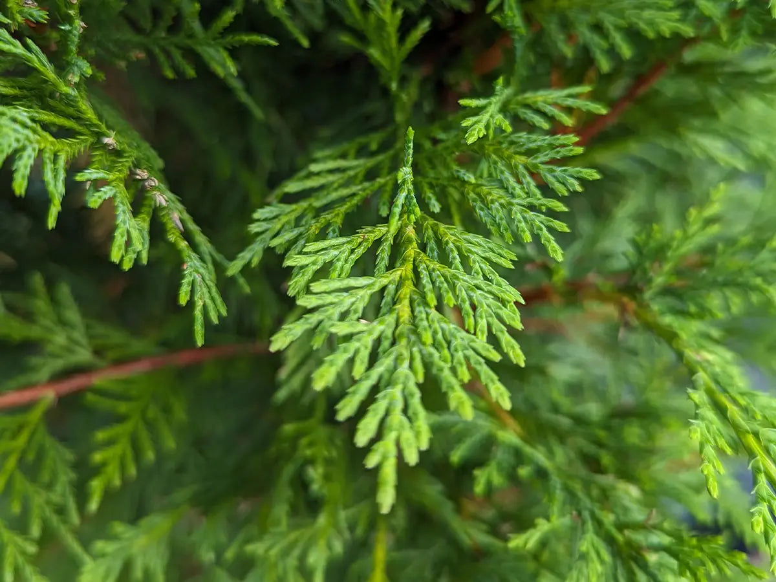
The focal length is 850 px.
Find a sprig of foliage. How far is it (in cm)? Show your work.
Pixel: (405, 321)
Edges: (387, 511), (411, 132)
Size in pixels = √((411 − 387)² + (511 − 132)²) = 380 px
True size ≈ 7.5 cm
Distance = focal length × true size ÷ size in pixels = 850 × 7.5 ÷ 380 = 16.8 cm
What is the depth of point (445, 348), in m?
0.17
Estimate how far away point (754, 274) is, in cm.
21.1
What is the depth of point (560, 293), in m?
0.24
